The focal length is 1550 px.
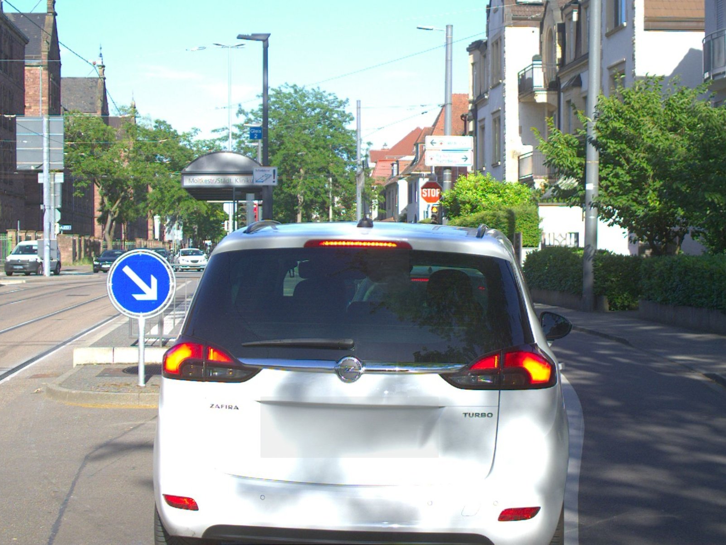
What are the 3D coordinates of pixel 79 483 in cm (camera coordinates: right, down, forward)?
(-181, 134, 991)

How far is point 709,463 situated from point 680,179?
2004 centimetres

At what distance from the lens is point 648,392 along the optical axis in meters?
16.9

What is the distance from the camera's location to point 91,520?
8506 mm

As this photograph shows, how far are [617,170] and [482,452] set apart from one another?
29.3 m

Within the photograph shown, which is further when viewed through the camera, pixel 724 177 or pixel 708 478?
pixel 724 177

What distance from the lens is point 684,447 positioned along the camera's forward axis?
12.3 meters

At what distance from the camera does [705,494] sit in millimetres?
10163

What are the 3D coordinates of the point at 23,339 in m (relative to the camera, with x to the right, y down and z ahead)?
(-5.45, 1.06, 24.90)

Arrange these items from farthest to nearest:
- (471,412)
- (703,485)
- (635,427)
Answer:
(635,427)
(703,485)
(471,412)

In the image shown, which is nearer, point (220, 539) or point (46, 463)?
point (220, 539)

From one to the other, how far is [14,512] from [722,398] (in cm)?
949

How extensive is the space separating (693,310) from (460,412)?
22.9 m

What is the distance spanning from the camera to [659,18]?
4968cm

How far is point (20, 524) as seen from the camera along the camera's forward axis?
846 cm

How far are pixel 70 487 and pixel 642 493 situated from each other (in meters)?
3.67

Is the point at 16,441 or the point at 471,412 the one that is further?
the point at 16,441

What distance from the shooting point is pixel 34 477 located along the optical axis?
10301 millimetres

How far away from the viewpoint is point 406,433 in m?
6.40

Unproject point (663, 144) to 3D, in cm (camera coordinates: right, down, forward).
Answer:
(581, -246, 3016)

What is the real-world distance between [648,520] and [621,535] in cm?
56

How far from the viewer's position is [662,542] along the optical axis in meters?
8.40

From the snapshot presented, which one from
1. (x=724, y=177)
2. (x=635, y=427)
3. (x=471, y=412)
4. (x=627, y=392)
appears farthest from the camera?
(x=724, y=177)
